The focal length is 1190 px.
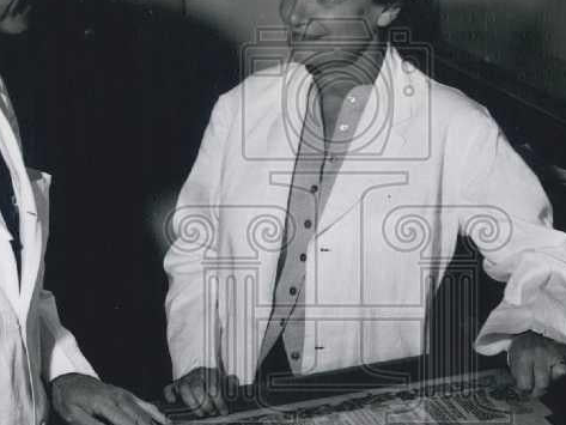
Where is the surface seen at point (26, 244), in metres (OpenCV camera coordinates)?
(-0.31, 0.04, 1.47)

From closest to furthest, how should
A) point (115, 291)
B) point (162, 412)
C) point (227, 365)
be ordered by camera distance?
point (162, 412) → point (227, 365) → point (115, 291)

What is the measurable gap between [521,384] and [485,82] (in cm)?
168

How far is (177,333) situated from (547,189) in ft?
3.94

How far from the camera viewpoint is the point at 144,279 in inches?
105

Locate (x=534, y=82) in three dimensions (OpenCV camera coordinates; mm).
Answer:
(632, -328, 2979)

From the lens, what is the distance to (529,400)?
1.46 m

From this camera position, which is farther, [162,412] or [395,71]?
[395,71]

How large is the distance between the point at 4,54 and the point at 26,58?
0.05 m

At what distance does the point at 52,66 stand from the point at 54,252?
38cm

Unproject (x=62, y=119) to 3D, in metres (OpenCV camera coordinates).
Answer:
(-0.45, -0.19, 2.45)

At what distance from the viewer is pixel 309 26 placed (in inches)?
70.9

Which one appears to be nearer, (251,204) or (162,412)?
(162,412)

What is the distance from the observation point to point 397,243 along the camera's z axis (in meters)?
1.83

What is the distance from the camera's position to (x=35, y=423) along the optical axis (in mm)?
1474

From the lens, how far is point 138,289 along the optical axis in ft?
8.51

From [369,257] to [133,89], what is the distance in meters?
1.20

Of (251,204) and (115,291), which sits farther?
(115,291)

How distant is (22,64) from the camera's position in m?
2.39

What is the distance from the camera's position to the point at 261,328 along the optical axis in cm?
180

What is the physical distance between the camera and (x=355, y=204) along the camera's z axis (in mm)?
1797

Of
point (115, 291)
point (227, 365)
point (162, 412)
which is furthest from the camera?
point (115, 291)

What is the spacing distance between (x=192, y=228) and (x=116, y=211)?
37.6 inches
